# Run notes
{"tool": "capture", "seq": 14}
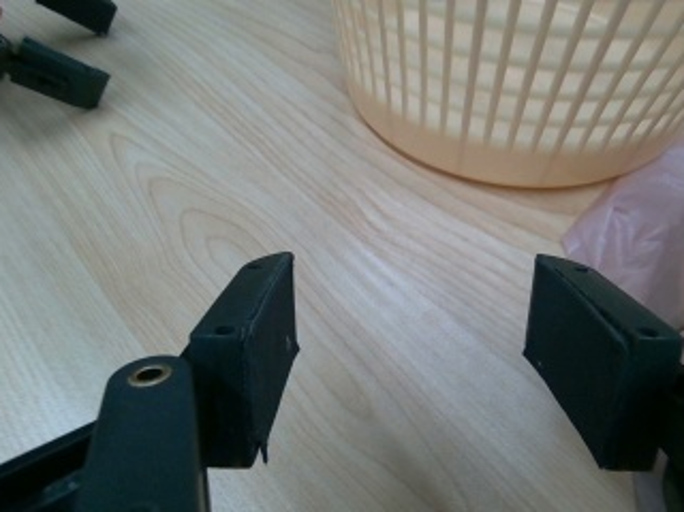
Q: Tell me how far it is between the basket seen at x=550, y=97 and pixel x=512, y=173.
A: 4.3 cm
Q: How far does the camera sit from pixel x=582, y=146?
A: 18.0 cm
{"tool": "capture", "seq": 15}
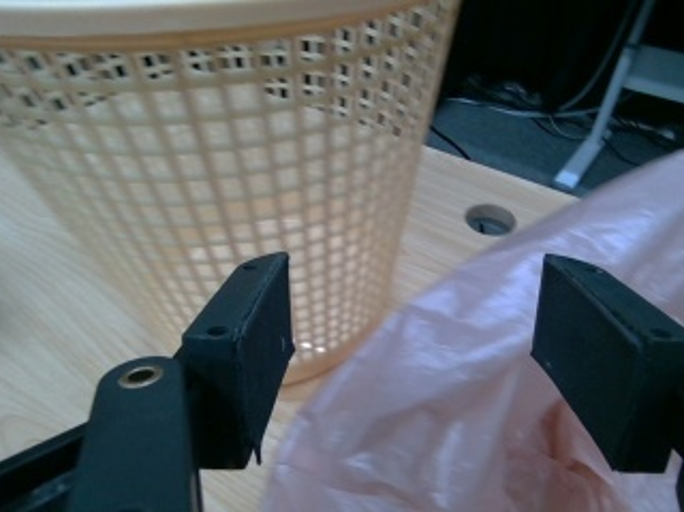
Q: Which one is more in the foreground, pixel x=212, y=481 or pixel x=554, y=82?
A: pixel x=212, y=481
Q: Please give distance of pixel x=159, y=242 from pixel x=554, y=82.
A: 195.9 cm
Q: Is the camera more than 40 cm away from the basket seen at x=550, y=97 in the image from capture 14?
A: no
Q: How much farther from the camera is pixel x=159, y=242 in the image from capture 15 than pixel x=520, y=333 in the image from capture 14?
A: 4.2 cm
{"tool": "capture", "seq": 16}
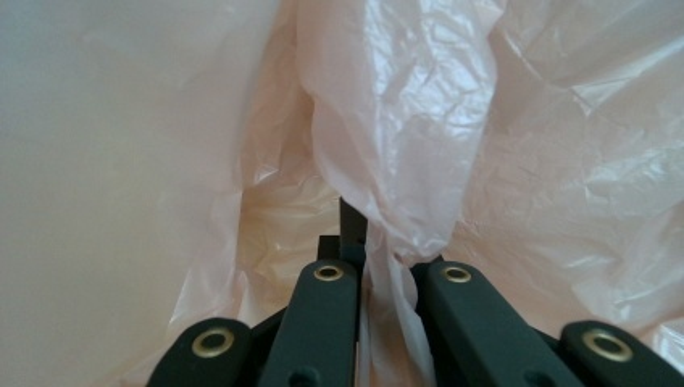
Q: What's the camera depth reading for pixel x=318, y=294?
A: 6.6 cm
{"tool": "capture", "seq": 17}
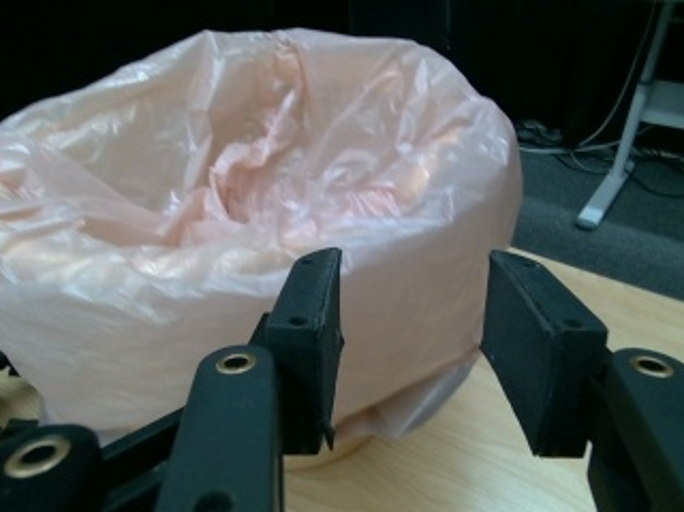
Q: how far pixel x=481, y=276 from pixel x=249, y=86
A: 25.2 cm
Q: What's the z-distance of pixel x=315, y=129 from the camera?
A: 37.5 cm
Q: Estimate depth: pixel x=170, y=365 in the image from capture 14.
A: 6.8 cm
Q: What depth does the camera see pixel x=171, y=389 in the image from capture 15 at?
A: 6.4 cm
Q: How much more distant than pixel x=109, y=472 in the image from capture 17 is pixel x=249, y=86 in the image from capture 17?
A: 30.3 cm
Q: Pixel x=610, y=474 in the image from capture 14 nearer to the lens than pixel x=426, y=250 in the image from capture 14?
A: yes
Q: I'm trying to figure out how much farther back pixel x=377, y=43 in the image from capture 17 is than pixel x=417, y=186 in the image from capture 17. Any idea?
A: 12.8 cm
